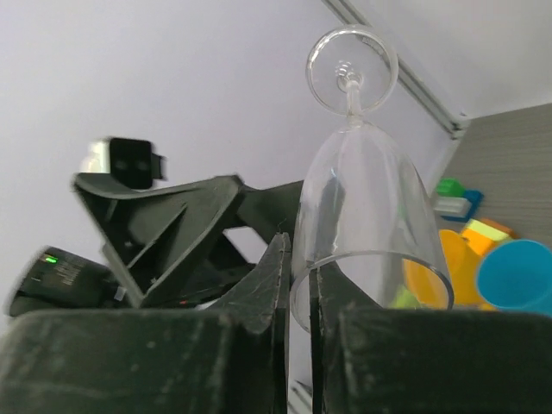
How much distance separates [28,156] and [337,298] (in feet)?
2.185

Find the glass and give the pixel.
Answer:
(362, 199)

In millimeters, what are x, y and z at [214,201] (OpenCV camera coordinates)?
(-30, -3, 191)

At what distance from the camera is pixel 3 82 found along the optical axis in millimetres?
596

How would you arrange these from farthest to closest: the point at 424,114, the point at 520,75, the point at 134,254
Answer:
the point at 424,114 → the point at 520,75 → the point at 134,254

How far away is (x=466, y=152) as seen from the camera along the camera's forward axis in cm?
80.1

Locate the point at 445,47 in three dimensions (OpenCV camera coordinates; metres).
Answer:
(0.352, -0.331, 0.743)

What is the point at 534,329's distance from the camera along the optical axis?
32 millimetres

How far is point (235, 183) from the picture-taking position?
0.606 feet

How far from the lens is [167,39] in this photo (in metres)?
0.680

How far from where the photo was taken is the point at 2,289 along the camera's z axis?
0.609 metres

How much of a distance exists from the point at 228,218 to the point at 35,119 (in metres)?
0.566

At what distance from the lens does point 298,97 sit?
0.780 m

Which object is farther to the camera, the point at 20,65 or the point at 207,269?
the point at 20,65

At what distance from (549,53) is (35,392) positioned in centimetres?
82.0

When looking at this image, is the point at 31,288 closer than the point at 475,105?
Yes

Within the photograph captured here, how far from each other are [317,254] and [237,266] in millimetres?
154

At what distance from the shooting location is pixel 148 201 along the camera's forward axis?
222 millimetres
